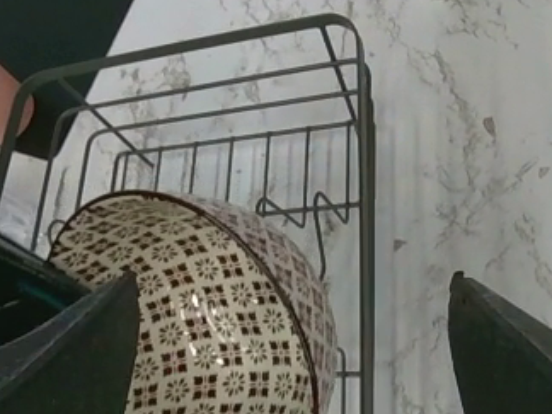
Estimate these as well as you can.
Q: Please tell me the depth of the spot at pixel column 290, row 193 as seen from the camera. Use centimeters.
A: 48.2
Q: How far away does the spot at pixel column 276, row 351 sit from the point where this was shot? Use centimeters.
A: 25.6
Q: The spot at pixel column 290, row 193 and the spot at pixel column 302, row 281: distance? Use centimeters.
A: 27.4
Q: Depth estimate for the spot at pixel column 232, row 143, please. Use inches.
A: 20.2
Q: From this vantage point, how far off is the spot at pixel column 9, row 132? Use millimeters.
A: 453
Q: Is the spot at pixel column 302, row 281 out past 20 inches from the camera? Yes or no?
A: No.
